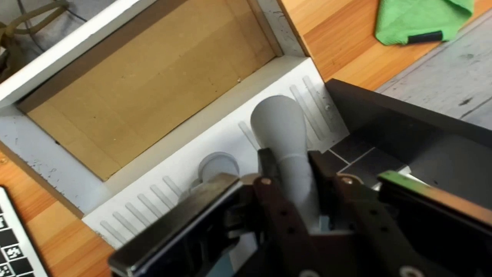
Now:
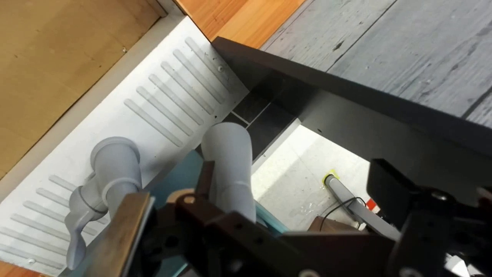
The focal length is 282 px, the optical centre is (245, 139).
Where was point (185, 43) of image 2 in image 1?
[302, 80]
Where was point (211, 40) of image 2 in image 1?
[325, 81]
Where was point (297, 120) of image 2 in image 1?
[407, 168]
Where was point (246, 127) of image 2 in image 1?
[346, 167]
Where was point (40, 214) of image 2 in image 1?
[147, 208]
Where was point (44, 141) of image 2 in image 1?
[159, 146]
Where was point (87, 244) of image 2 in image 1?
hidden
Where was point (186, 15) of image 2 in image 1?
[309, 57]
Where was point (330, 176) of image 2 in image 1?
hidden
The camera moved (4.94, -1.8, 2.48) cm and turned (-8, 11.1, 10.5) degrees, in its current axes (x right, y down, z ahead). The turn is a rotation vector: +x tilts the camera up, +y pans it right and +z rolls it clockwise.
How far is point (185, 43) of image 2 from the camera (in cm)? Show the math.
Same point in image 1: (302, 80)
Lens distortion: small
With the camera's turn undone = (302, 80) rotated by (8, -11.1, -10.5) degrees = (232, 34)
Disparity in x = 232 - 185 = 47 px
Pixels from centre = 232 - 245 = -13 px
Depth = (focal length · move right - pixels from centre · move ahead) / disparity = (282 · 4.94 - (-13) · 2.48) / 47 = (1393.08 - (-32.24)) / 47 = 1425.32 / 47 = 30.3 cm
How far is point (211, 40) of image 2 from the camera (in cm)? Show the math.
Same point in image 1: (325, 81)
Lens distortion: small
With the camera's turn undone = (325, 81) rotated by (8, -11.1, -10.5) degrees = (255, 32)
Disparity in x = 255 - 211 = 44 px
Pixels from centre = 255 - 245 = 10 px
Depth = (focal length · move right - pixels from centre · move ahead) / disparity = (282 · 4.94 - 10 · 2.48) / 44 = (1393.08 - 24.8) / 44 = 1368.28 / 44 = 31.1 cm
